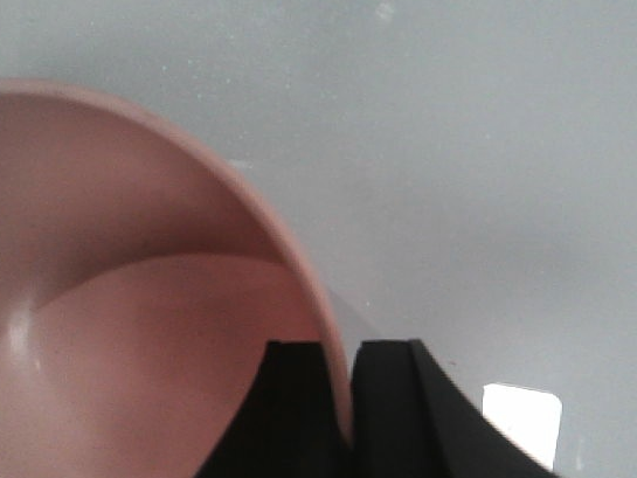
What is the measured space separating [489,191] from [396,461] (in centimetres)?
11.2

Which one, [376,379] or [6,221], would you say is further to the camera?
[6,221]

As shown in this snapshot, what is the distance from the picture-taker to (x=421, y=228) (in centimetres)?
17.7

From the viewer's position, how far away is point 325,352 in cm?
10.8

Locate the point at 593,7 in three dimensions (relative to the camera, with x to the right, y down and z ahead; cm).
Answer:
(8.2, -6.9, 17.1)

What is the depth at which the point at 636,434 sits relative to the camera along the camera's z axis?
171mm

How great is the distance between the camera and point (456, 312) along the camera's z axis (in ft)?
0.580

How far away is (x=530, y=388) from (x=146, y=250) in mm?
121

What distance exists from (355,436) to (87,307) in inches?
4.17

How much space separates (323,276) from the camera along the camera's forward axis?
181 millimetres

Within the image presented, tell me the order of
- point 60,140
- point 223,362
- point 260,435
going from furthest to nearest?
point 223,362
point 60,140
point 260,435

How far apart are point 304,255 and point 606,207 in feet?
0.301

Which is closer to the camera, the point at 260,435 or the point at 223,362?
the point at 260,435

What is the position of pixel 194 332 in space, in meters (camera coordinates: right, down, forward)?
(-0.035, 0.027, 0.166)

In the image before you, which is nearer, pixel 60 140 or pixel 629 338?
pixel 60 140

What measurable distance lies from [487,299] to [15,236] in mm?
134

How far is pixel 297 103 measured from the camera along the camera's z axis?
18.2 centimetres

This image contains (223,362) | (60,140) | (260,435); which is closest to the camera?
(260,435)

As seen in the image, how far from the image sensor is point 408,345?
0.111 metres

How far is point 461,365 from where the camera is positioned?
177 millimetres

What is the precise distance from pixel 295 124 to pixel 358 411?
0.111 metres

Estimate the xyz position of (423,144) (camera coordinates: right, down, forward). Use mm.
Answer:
(33, -29, 177)

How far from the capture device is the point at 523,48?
0.569ft
